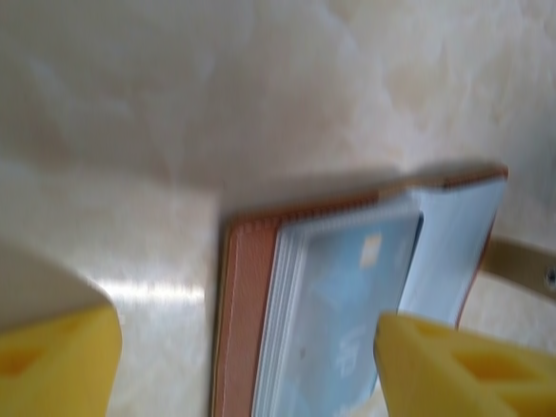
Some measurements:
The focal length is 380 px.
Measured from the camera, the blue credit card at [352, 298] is 128 mm away.
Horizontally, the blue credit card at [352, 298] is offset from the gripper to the right.
